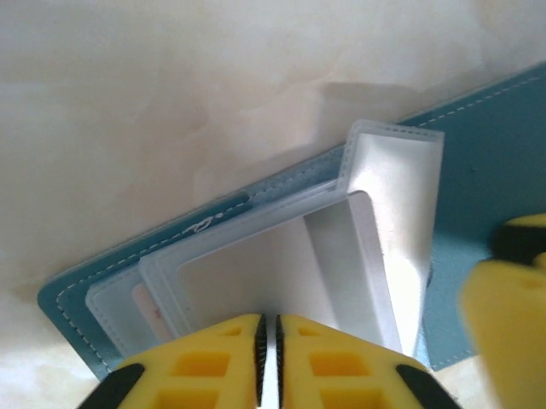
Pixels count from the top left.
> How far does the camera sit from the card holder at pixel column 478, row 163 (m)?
Approximately 0.103 m.
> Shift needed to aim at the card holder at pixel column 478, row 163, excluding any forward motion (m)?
Right: 0.064 m, up: 0.039 m.
